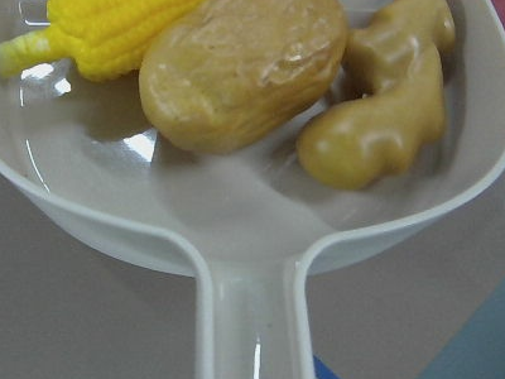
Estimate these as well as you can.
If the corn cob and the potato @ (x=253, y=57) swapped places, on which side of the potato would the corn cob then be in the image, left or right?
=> right
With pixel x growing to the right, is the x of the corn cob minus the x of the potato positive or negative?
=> negative
